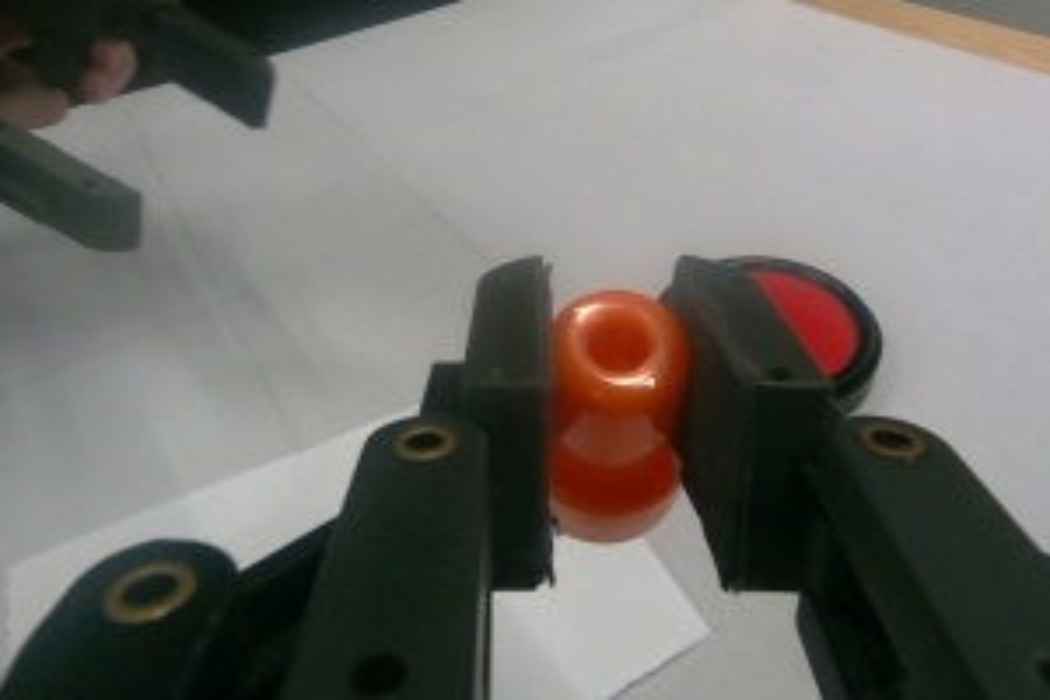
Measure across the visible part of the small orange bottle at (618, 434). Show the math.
Real size ≈ 3.2 cm
Edge pixels: (616, 541), (622, 292)
Apparent size = √((622 - 616)² + (541 - 292)²) = 249 px
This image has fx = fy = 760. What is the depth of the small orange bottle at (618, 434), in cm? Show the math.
Distance from the camera = focal length × real size / apparent size = 760 × 3.2 / 249 = 9.8 cm
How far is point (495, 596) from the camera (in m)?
0.184
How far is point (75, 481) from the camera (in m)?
0.225
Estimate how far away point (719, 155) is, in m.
0.343
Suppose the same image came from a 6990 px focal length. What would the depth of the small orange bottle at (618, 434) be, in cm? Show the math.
Distance from the camera = focal length × real size / apparent size = 6990 × 3.2 / 249 = 89.8 cm
